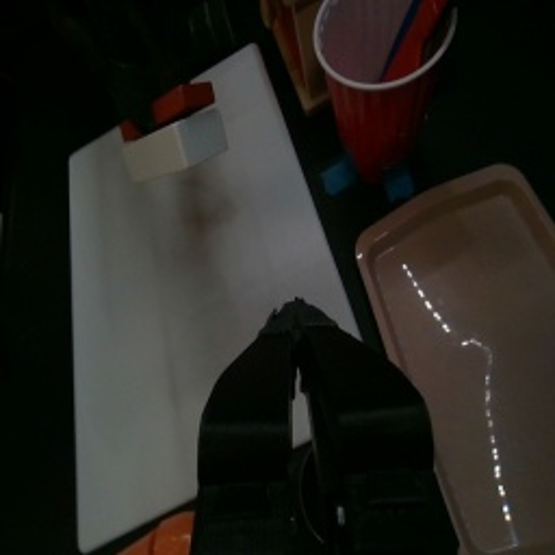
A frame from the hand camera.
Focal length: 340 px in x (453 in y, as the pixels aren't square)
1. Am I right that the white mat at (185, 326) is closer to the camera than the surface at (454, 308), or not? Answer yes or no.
No.
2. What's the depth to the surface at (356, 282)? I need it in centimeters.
28.1 centimeters.
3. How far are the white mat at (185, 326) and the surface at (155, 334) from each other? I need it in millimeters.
Around 32 millimeters, point to point.
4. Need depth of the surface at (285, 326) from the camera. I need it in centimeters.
Its depth is about 11.6 centimeters.
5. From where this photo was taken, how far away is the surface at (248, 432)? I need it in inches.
Estimated at 2.9 inches.
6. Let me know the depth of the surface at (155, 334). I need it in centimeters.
Close to 31.9 centimeters.
